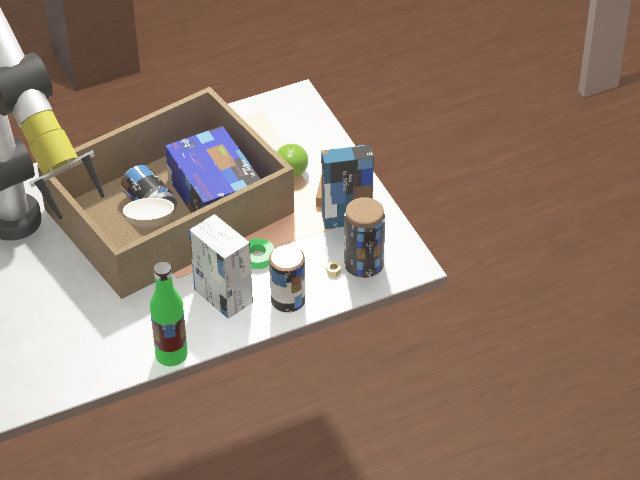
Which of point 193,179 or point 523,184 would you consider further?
point 523,184

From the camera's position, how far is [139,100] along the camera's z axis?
16.225 feet

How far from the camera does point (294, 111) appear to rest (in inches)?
144.63

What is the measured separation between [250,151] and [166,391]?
3.048 feet

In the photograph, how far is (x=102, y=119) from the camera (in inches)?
192.52

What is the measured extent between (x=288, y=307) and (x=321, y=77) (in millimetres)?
1849

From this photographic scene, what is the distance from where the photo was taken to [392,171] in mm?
4733

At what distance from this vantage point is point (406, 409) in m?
4.156

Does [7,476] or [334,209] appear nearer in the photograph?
[334,209]

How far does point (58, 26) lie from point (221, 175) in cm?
167.3

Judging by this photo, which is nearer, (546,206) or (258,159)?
(258,159)

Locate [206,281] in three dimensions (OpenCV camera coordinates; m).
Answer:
(-0.212, 0.078, 3.255)

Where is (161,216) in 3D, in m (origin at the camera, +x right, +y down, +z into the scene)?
(-0.302, -0.045, 3.311)

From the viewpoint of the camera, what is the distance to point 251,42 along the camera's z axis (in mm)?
5122

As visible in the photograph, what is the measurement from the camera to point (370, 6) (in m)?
5.237

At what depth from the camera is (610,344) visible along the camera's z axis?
4.294 metres

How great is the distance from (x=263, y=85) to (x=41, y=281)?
69.71 inches
